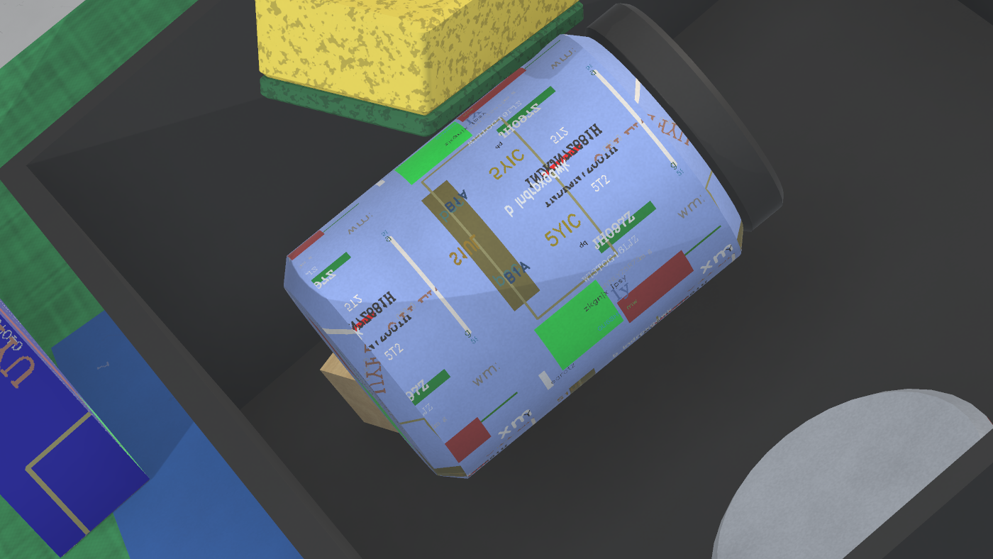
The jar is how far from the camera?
112.1 cm.
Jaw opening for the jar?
8.0 cm.
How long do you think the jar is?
12.7 cm.
